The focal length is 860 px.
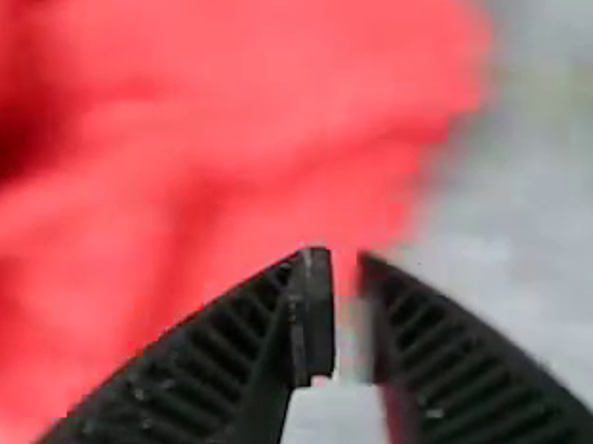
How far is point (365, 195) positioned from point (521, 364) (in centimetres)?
11.0

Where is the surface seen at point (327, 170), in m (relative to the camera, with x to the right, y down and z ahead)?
(0.007, -0.012, 0.207)

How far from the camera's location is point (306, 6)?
20.2 centimetres

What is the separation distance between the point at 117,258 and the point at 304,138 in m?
0.051

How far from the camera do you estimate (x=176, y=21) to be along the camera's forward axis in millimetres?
204

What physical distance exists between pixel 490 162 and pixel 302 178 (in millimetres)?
47

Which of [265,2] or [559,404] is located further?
[265,2]

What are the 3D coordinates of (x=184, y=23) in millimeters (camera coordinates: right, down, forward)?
(-27, -47, 204)

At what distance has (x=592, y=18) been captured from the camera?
21.2 centimetres

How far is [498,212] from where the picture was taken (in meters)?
0.212

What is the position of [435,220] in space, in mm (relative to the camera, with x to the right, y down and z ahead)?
(34, 0, 214)

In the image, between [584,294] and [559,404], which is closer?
[559,404]

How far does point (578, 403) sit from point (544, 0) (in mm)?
146

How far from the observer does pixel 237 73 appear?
20.4 centimetres

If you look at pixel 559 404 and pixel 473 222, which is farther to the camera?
pixel 473 222

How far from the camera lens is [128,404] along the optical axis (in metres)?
0.098

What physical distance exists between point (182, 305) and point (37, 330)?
0.035m

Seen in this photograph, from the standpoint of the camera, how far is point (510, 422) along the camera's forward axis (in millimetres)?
92

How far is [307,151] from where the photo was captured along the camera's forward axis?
0.205m

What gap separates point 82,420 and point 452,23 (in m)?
0.138

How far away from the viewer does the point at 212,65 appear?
20.5cm
